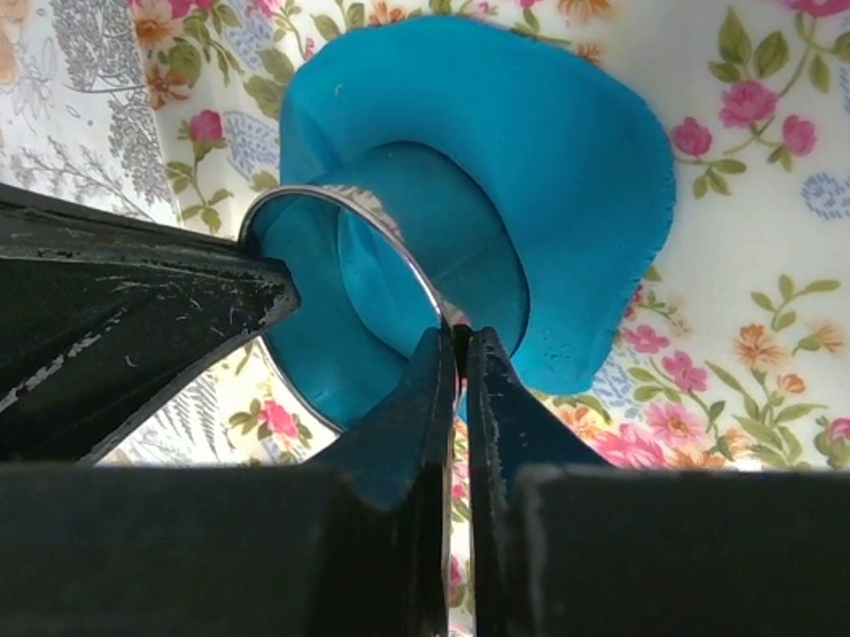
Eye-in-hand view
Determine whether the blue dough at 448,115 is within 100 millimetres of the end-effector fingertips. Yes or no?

Yes

